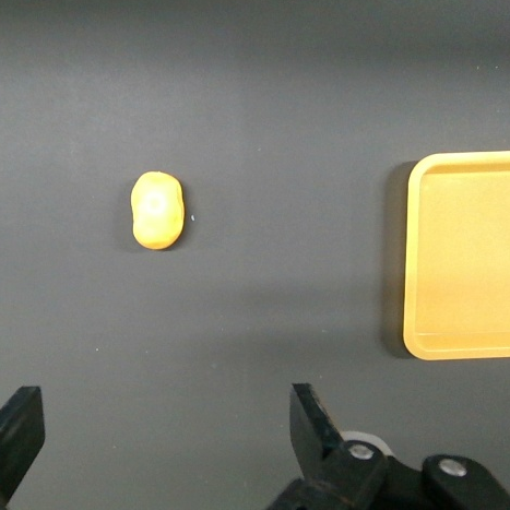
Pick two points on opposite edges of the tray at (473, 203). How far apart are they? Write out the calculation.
True size ≈ 26.2 cm
Opposite edges: (472, 153), (472, 357)
Size in the image = 357 - 153 = 204 px
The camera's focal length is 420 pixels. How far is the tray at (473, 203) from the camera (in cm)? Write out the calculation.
Distance = focal length · true size / size in the image = 420 · 26.2 / 204 = 53.9 cm
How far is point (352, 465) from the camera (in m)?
0.100
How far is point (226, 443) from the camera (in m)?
0.587
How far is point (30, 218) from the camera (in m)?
0.546
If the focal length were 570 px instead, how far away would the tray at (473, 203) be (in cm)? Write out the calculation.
Distance = focal length · true size / size in the image = 570 · 26.2 / 204 = 73.2 cm
